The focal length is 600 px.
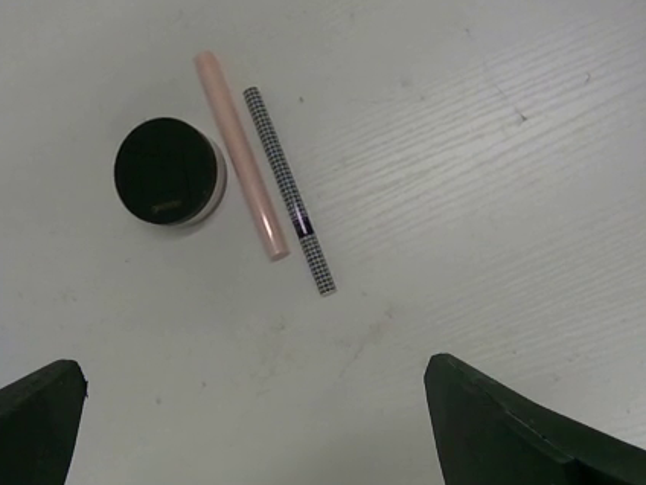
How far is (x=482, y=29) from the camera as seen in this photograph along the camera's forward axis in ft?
1.135

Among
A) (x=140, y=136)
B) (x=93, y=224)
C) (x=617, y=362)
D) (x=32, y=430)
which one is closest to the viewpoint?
(x=32, y=430)

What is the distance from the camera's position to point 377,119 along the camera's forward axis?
13.86 inches

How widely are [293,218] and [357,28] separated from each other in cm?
11.5

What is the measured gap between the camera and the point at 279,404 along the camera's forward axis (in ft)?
1.152

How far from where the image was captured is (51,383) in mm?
122

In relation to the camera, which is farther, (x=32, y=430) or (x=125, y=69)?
(x=125, y=69)

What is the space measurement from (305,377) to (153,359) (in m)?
0.097

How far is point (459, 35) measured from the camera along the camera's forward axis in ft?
1.141

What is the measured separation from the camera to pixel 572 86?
13.25 inches

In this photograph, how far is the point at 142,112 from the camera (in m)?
0.376

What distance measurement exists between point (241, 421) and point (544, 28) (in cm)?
27.8

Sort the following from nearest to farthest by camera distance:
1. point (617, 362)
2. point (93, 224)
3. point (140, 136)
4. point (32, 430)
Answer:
point (32, 430)
point (617, 362)
point (140, 136)
point (93, 224)

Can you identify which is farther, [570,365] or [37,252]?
[37,252]

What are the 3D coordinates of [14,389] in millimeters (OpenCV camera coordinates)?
(-61, 29, 113)

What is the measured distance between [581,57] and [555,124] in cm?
3.7

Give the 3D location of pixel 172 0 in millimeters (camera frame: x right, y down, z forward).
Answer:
(-93, -149, 377)

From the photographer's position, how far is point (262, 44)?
14.41 inches

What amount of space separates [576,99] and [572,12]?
0.046 m

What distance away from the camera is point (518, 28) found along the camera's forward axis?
0.343 meters

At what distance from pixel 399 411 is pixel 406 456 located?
2.6 cm

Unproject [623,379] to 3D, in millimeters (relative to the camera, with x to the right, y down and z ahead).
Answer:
(157, 72, 322)

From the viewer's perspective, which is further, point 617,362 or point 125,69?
point 125,69
